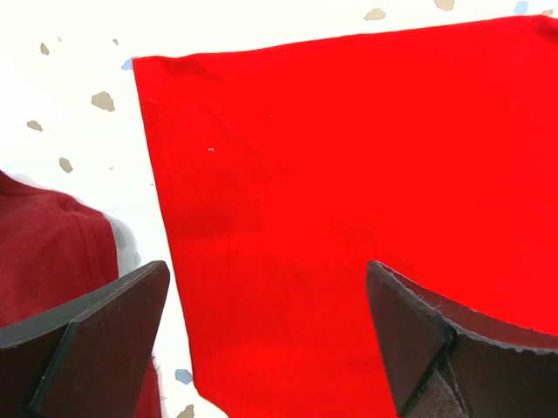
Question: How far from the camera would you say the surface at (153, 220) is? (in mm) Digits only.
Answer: 272

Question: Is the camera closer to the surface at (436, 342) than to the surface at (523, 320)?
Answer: Yep.

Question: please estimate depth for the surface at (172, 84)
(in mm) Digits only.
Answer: 270

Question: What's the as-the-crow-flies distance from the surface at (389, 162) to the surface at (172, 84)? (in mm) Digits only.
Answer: 189

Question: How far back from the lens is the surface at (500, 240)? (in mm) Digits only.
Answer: 294

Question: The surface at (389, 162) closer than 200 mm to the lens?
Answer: Nope.

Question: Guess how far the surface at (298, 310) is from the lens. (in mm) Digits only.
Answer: 282

